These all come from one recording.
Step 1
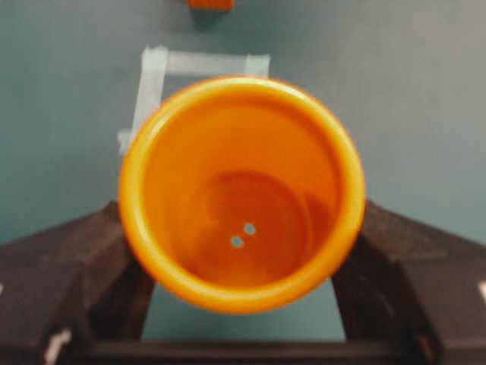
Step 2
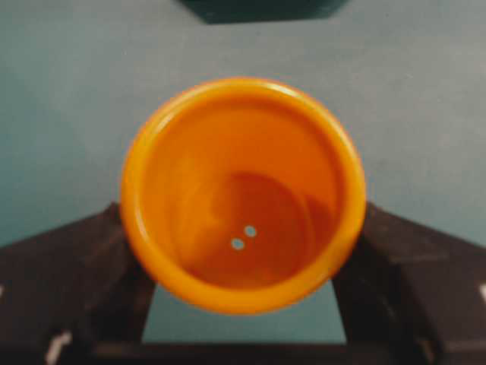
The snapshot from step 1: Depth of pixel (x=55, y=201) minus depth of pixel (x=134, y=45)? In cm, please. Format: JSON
{"value_cm": -3.2}

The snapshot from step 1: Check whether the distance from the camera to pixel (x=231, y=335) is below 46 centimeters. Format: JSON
{"value": true}

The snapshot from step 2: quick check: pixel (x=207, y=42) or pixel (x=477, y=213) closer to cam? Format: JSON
{"value": "pixel (x=477, y=213)"}

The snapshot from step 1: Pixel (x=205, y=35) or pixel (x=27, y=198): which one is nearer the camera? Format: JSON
{"value": "pixel (x=27, y=198)"}

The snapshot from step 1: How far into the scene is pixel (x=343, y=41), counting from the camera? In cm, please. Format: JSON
{"value_cm": 22.8}

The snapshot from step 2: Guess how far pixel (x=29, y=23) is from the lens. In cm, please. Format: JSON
{"value_cm": 24.0}

